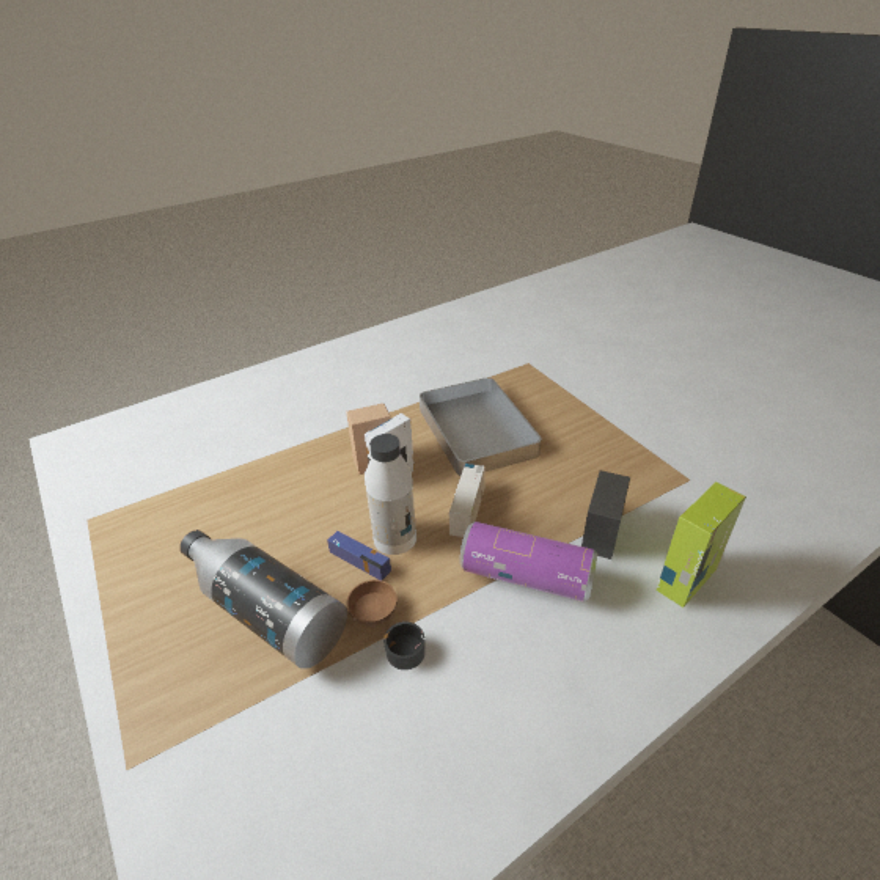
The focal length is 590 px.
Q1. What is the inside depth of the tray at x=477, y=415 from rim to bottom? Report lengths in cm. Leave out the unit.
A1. 2.3

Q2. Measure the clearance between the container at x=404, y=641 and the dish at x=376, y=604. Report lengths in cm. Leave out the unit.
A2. 1.4

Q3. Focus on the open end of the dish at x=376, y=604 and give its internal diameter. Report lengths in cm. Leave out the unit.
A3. 4.7

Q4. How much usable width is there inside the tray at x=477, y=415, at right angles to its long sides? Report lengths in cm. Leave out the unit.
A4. 11.2

